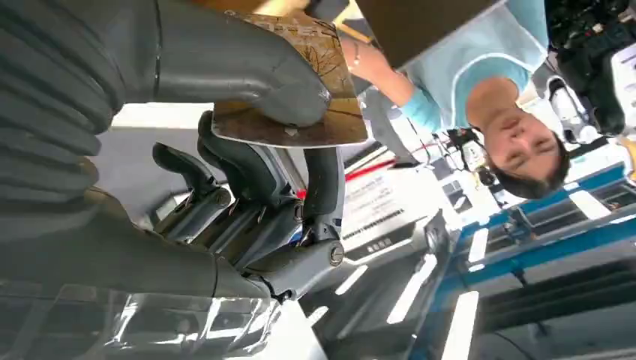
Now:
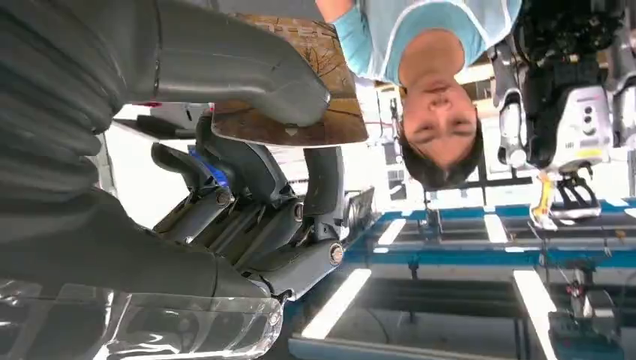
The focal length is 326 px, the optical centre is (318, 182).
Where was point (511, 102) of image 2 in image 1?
[556, 89]
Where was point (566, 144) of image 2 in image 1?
[631, 103]
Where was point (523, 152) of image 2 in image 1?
[591, 127]
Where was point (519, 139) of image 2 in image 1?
[580, 116]
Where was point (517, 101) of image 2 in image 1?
[561, 86]
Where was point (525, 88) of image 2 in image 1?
[563, 71]
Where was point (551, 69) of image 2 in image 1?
[580, 46]
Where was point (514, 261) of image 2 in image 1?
[627, 232]
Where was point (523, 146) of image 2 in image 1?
[587, 122]
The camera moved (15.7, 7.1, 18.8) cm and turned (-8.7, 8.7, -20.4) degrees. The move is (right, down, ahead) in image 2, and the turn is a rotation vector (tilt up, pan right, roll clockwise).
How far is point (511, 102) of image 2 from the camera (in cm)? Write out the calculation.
Match in image 1: (556, 89)
Lens distortion: small
Without the rotation = (556, 89) rotated by (8.7, -8.7, 20.4) degrees = (518, 123)
Parallax in y = 123 - 102 = 21 px
Pixels from centre = 123 - 182 = -59 px
Depth = (focal length · move down - pixels from centre · move ahead) / parallax = (326 · 7.1 - (-59) · 18.8) / 21 = (2314.6 - (-1109.2)) / 21 = 3423.8 / 21 = 163.0 cm
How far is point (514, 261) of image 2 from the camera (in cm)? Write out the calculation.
Match in image 1: (627, 232)
Lens distortion: small
Without the rotation = (627, 232) rotated by (8.7, -8.7, 20.4) degrees = (515, 262)
Parallax in x = 515 - 514 = 1 px, too small to triangulate
Estimated depth ≈ 377.2 cm
